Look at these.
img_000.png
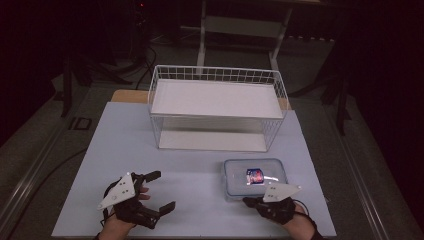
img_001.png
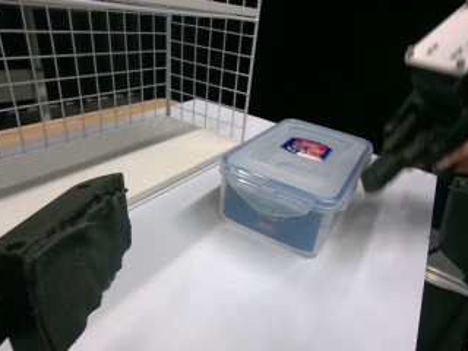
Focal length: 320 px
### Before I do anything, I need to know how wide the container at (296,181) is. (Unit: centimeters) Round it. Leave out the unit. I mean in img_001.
12

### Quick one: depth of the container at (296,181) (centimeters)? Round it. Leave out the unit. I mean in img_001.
29

